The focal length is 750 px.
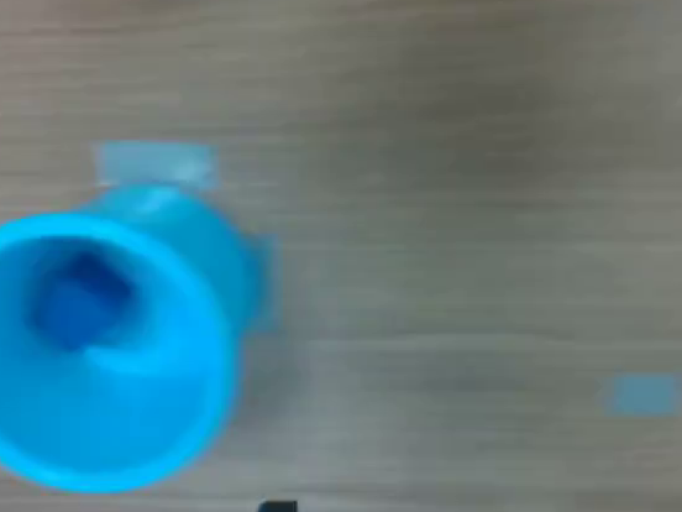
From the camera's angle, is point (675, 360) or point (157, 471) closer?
point (157, 471)

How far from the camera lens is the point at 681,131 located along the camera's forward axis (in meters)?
0.276

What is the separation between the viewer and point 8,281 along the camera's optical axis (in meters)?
0.274

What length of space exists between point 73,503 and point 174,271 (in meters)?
0.186

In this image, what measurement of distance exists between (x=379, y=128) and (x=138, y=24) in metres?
0.096

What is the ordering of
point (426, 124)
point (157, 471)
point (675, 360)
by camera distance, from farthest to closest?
point (675, 360)
point (426, 124)
point (157, 471)

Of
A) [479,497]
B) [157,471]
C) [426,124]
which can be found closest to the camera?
[157,471]

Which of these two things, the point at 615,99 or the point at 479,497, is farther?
the point at 479,497

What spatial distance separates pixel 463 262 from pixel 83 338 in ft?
0.500

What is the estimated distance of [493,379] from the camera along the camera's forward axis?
0.319m

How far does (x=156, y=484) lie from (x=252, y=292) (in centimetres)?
11.2

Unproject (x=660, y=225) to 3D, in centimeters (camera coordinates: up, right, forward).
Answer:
(1.2, 12.2, 28.9)

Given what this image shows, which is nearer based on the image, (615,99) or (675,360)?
(615,99)

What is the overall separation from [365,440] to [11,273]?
161 millimetres

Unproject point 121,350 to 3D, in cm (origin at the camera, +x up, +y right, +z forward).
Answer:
(-4.0, -9.4, 32.6)

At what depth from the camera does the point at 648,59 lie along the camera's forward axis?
0.269 m

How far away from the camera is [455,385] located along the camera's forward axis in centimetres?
32.1

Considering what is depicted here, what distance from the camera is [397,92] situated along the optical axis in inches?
11.06

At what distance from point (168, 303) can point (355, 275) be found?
79mm

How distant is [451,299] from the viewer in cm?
30.8

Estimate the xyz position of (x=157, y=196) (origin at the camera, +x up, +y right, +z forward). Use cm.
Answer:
(2.3, -7.0, 29.0)

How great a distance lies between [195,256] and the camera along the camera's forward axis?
0.259m

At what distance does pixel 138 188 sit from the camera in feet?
0.982
